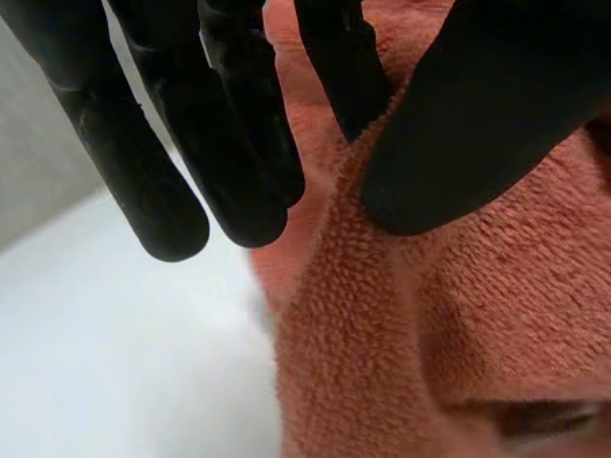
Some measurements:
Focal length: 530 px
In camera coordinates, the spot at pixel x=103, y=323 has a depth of 492 mm.
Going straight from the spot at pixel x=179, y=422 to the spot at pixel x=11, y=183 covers 462 mm.
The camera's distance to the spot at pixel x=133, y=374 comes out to 434 mm.
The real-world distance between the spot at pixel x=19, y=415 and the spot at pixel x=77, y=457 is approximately 84 mm.
